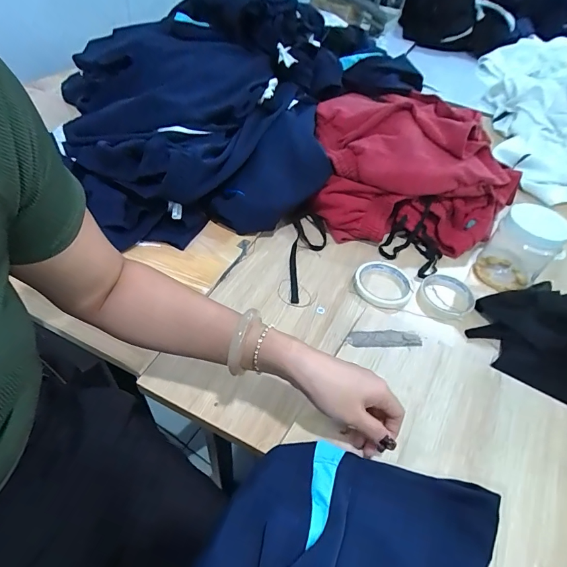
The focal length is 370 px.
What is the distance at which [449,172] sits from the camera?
0.637m

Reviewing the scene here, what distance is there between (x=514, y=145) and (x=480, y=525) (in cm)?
93.3

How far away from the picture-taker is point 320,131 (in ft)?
2.406

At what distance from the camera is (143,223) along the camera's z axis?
2.034 ft

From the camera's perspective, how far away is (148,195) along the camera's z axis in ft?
1.993

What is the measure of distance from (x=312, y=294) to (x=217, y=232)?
0.207 meters

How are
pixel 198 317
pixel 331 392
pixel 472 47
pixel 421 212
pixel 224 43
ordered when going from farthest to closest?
pixel 472 47 → pixel 224 43 → pixel 421 212 → pixel 198 317 → pixel 331 392

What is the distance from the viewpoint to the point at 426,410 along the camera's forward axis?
1.413 feet

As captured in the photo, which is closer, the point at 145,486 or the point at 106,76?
the point at 145,486

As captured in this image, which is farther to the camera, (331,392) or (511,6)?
(511,6)

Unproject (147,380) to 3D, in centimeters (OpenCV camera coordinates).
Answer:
(-17.0, 12.2, 46.5)

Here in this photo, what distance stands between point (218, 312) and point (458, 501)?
11.21 inches

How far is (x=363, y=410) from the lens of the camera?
347mm

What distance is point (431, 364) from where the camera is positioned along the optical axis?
0.472 m

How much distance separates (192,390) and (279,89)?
58.3cm

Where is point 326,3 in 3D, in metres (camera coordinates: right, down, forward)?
(0.169, -1.111, 1.474)

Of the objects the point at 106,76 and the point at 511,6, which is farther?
the point at 511,6

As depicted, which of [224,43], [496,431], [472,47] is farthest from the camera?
[472,47]

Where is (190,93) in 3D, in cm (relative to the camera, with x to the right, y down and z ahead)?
(-16.9, -34.6, 67.6)

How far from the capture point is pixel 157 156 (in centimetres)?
60.5

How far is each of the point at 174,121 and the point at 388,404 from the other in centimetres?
55.3

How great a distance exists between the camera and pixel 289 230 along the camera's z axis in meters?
0.680

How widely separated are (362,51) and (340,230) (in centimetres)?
42.7
